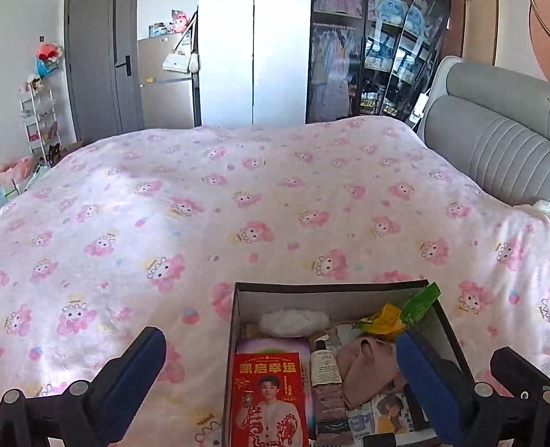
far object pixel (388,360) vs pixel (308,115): Pixel (308,115)
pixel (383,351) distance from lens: 34 cm
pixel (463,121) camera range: 103 cm
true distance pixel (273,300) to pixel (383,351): 18 cm
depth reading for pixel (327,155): 109 cm
